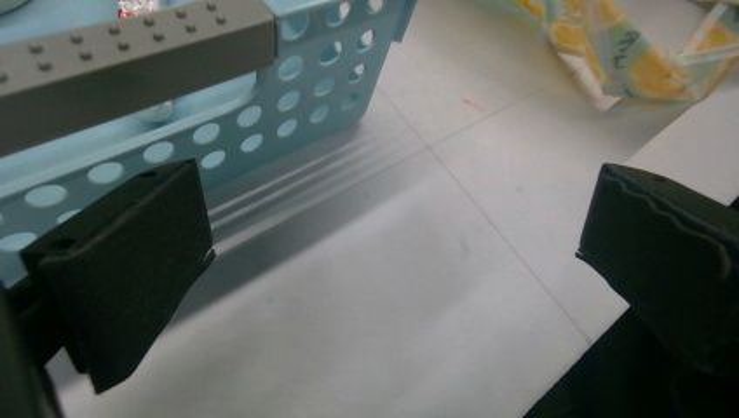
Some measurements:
Quick one: depth of the spot at pixel (x=678, y=249)?
(a) 0.062 m
(b) 0.032 m
(c) 0.120 m
(d) 0.017 m
=> (a) 0.062 m
Say which is more distant from the camera: the spot at pixel (x=459, y=65) or the spot at pixel (x=427, y=309).
(a) the spot at pixel (x=427, y=309)
(b) the spot at pixel (x=459, y=65)
=> (b) the spot at pixel (x=459, y=65)
What's the distance to the basket wall at (x=262, y=112) from the camera position?
(a) 0.262 m
(b) 0.128 m
=> (b) 0.128 m
What's the range from the camera to the spot at pixel (x=523, y=91)?
(a) 1.064 m
(b) 0.215 m
(c) 0.366 m
(d) 0.625 m
=> (b) 0.215 m
What depth would a depth sensor at the camera report for the spot at pixel (x=133, y=67)?
(a) 0.046 m
(b) 0.030 m
(c) 0.019 m
(d) 0.072 m
=> (d) 0.072 m
Give the 3D distance separating the spot at pixel (x=678, y=249) and the basket wall at (x=262, y=112).
(a) 0.036 m
(b) 0.079 m
(c) 0.053 m
(d) 0.116 m
=> (d) 0.116 m
